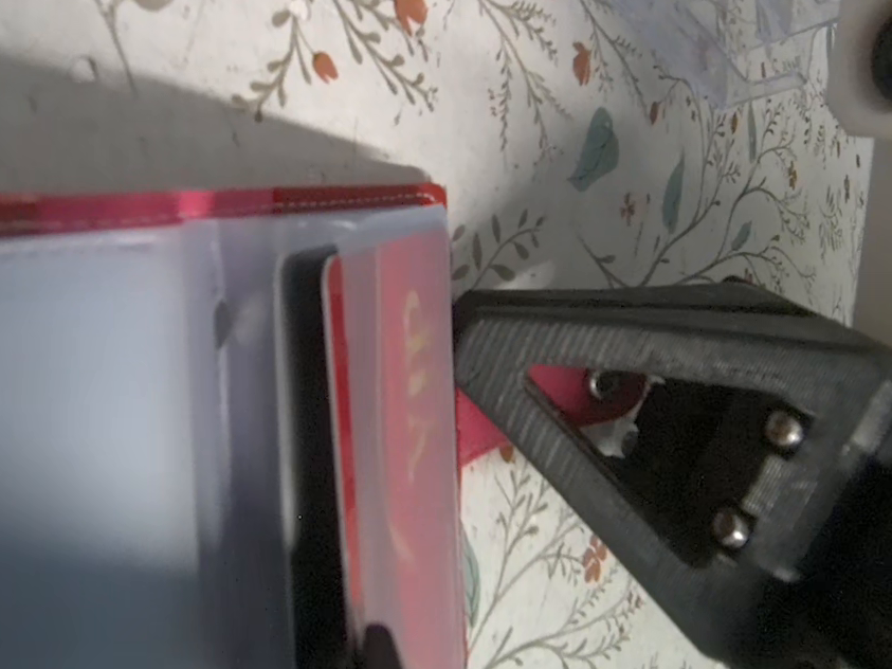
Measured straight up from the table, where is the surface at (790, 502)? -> 6.4 cm
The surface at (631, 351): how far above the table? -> 4.1 cm
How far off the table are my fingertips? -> 3.3 cm
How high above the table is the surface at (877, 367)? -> 7.7 cm
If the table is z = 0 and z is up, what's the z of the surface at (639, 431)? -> 3.0 cm
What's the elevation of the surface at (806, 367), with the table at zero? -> 6.7 cm
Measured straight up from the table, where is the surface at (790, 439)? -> 6.4 cm
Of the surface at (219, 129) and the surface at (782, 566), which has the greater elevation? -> The surface at (782, 566)
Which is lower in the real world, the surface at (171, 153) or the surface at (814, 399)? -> The surface at (171, 153)
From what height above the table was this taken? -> 10.0 cm
